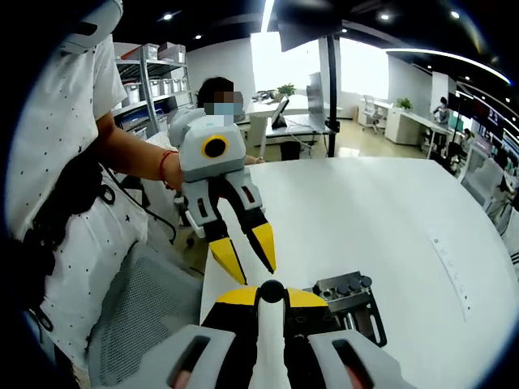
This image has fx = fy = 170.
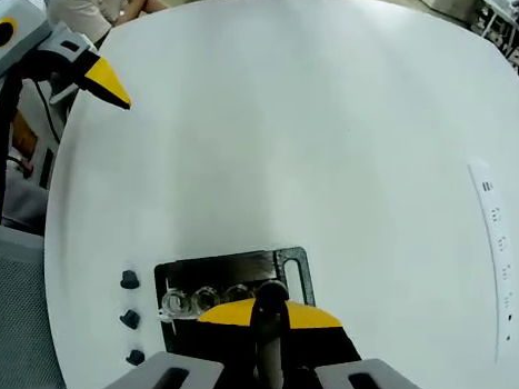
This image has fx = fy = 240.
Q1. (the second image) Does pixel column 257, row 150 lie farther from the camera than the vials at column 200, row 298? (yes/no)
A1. Yes.

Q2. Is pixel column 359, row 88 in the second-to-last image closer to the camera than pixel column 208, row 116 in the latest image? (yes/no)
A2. No.

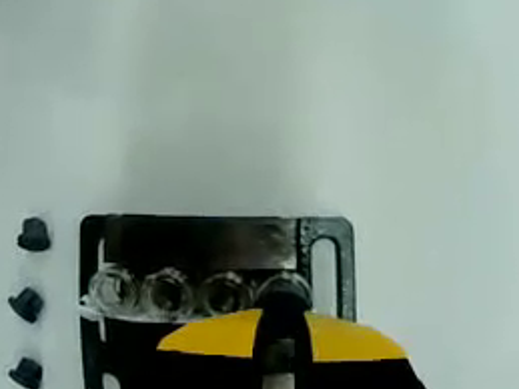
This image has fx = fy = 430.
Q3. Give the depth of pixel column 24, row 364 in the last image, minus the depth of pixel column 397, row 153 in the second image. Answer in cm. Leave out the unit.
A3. -3.3

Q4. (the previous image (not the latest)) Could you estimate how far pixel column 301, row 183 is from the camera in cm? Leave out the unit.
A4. 22.5

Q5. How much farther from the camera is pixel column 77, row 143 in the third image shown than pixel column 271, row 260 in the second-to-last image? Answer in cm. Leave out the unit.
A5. 6.5

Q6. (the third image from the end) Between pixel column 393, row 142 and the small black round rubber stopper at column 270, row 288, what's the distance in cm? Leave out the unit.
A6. 391.6

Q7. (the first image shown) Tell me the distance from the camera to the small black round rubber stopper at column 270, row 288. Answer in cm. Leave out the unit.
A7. 11.6

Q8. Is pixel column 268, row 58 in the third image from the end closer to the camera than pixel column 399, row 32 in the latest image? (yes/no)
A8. No.

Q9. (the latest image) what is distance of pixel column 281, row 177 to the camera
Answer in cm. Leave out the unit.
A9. 21.7

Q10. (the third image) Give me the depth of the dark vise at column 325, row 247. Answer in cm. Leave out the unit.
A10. 20.9

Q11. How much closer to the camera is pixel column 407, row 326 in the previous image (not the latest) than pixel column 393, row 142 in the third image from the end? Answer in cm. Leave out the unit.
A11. 252.5

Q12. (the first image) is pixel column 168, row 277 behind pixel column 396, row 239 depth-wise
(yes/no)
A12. No.

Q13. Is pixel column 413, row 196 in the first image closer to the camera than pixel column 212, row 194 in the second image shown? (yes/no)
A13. No.

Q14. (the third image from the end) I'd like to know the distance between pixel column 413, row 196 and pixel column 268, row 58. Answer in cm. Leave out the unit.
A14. 438.2

